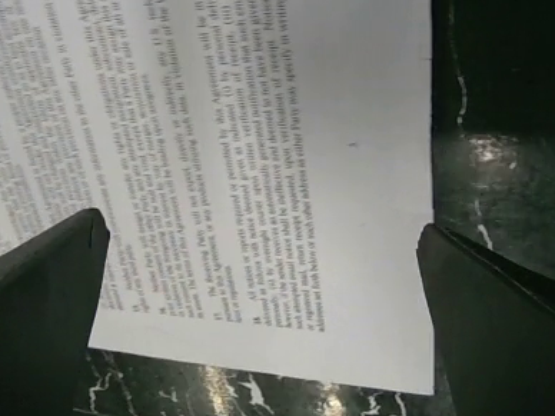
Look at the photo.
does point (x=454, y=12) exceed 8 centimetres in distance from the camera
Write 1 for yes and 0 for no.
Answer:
1
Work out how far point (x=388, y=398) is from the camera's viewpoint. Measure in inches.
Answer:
9.6
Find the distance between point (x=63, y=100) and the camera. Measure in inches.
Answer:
8.3
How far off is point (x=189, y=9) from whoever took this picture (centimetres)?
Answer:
17.6
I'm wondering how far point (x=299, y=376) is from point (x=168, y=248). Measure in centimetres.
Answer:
7.9
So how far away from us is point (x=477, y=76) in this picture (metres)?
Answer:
0.161
